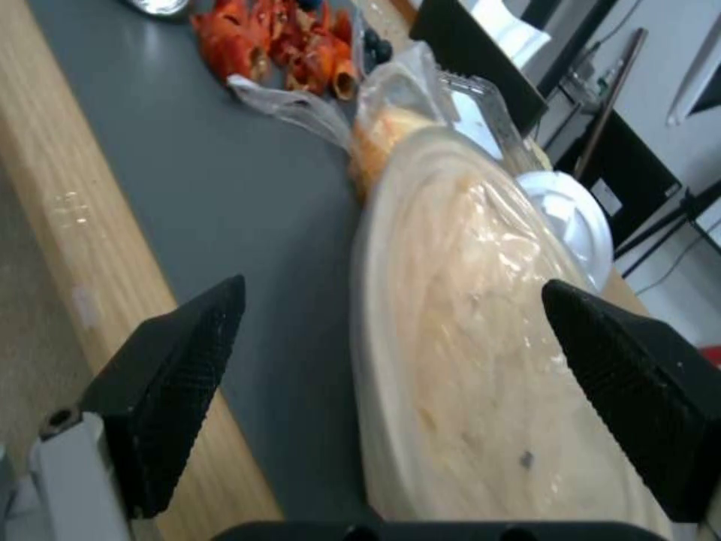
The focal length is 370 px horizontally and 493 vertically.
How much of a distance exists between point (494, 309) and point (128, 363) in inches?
7.26

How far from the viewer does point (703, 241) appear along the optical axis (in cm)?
200.2

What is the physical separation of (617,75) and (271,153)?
100.19 inches

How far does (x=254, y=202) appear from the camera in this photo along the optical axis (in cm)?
20.3

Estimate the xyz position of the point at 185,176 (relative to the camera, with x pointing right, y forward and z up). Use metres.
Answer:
(-0.090, 0.184, 0.036)

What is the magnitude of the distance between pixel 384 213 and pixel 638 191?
2.663 m

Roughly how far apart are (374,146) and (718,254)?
260.1cm

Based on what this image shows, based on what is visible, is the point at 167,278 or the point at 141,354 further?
the point at 167,278

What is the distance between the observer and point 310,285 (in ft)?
0.640

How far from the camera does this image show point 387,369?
3.75 inches

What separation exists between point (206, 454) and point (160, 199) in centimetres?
9.3

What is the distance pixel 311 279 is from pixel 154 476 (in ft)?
0.418

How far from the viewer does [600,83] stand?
2022mm

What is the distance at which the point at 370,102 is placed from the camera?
0.244 m

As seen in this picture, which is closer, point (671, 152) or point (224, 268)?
point (224, 268)

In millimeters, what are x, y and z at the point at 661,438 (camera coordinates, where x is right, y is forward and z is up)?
(64, 76, -26)

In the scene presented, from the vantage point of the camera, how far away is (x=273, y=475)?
137mm

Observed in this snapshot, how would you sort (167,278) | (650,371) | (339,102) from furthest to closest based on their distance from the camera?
1. (339,102)
2. (167,278)
3. (650,371)

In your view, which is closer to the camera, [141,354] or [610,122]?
[141,354]

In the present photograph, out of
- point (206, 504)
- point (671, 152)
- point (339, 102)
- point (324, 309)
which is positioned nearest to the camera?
point (206, 504)

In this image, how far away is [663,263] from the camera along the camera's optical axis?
6.993 ft

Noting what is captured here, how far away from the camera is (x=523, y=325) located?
0.687 feet

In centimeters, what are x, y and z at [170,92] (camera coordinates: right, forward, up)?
(-11.0, 20.9, 7.8)
